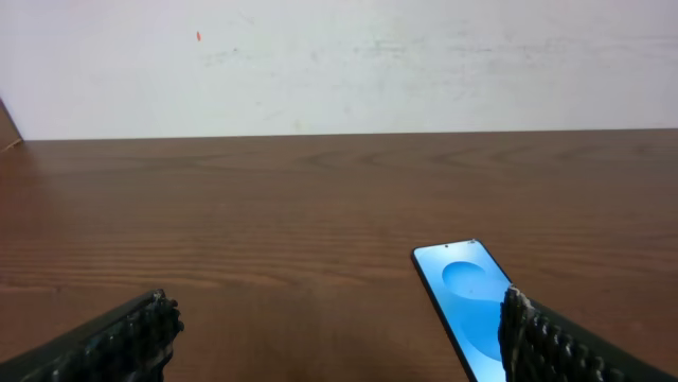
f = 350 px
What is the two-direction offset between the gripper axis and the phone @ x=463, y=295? Right: 105 millimetres, down: 138 millimetres
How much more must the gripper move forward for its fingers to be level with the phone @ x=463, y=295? 156 millimetres
